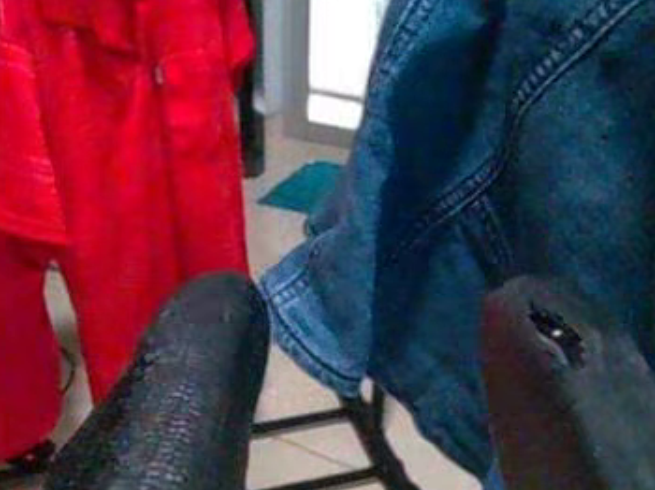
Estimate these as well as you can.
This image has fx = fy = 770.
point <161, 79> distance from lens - 84.2 cm
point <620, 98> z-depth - 21.3 cm
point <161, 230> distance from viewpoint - 86.0 cm
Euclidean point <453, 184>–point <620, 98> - 8.6 cm
